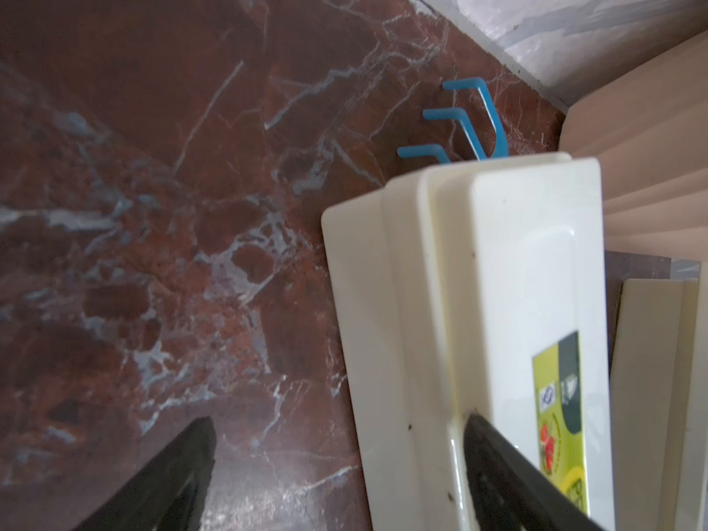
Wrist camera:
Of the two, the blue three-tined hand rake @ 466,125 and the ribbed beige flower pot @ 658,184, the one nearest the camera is the blue three-tined hand rake.
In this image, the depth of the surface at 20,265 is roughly 94 millimeters.
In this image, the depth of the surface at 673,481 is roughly 323 millimeters.
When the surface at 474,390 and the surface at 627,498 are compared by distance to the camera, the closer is the surface at 474,390.
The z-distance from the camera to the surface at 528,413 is 111 millimeters.
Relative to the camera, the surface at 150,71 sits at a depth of 114 millimeters.
